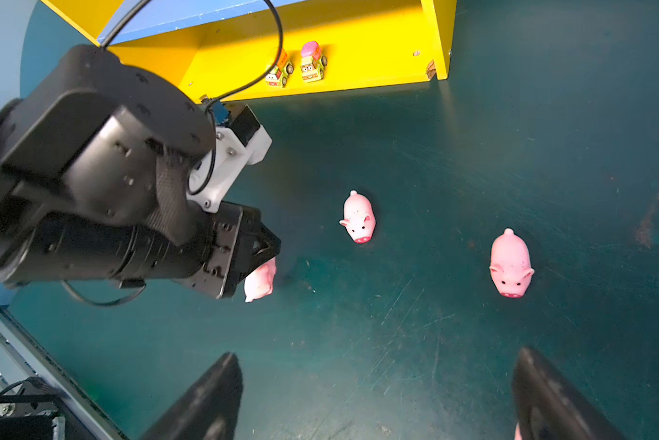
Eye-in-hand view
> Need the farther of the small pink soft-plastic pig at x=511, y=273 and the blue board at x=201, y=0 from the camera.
The blue board
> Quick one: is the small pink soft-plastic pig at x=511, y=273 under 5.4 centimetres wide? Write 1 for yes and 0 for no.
1
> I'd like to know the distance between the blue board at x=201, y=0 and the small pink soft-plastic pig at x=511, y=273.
Roughly 48.2 centimetres
